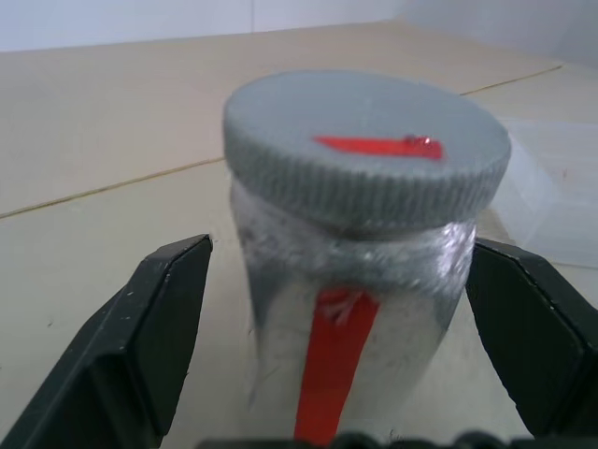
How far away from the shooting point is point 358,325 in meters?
0.06

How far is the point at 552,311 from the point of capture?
0.06m

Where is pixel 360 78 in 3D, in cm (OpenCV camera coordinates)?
(1.3, -3.2, 7.9)

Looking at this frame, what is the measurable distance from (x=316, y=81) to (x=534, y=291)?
0.06 meters

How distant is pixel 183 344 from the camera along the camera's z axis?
0.08 meters

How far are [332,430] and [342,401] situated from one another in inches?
0.42

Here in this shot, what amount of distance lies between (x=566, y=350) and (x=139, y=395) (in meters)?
0.07

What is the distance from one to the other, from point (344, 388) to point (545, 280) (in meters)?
0.04

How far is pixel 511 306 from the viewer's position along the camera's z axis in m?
0.07

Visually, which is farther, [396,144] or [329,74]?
[329,74]

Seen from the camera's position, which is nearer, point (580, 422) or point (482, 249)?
point (580, 422)

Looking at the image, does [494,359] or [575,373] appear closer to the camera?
[575,373]

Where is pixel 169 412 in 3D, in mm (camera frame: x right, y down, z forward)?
(-25, 36, 69)

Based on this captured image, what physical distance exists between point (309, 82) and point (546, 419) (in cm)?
7.7

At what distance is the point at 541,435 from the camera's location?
66 millimetres

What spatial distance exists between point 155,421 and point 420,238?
0.184 feet

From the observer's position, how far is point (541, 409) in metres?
0.07

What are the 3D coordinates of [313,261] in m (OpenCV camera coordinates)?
(0.002, 0.006, 0.058)

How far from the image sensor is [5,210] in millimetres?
206

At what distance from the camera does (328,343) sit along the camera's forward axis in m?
0.07

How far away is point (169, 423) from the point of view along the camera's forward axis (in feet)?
0.23
